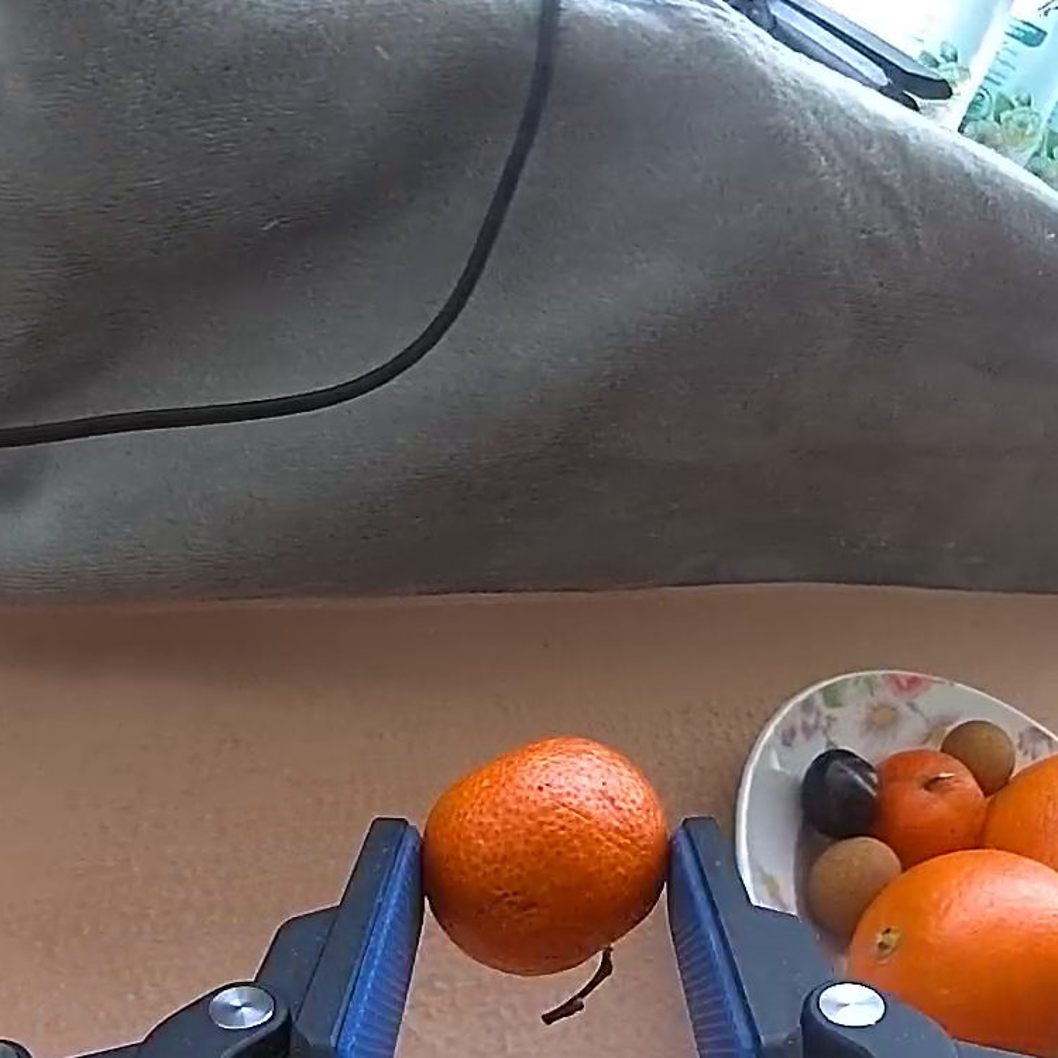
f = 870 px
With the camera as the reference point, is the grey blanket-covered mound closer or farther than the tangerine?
farther
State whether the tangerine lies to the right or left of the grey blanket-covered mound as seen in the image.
right
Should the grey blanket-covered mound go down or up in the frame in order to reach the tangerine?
down
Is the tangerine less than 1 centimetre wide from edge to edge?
No.
